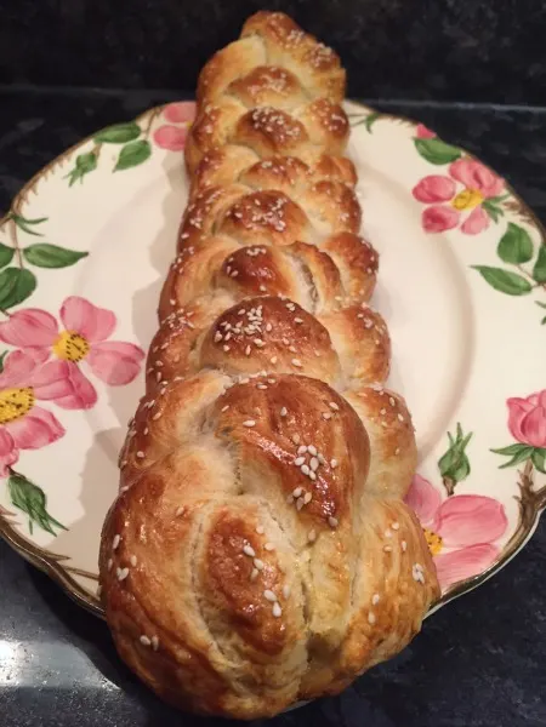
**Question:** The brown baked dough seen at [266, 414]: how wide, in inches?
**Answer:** roughly 4.5 inches

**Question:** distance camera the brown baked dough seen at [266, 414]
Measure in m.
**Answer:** roughly 0.470 meters

